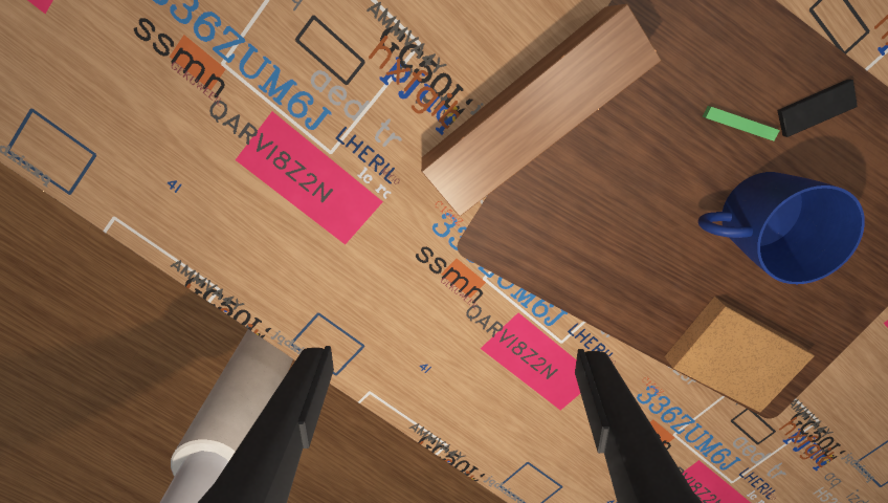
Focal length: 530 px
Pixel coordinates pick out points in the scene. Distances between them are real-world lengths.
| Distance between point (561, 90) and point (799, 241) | 12.3 inches |
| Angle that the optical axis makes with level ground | 67° |
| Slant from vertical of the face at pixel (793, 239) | 7° |
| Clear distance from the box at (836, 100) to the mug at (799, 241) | 1.4 inches |
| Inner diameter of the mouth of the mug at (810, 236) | 3.6 inches |
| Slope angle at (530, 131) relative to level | 0° |
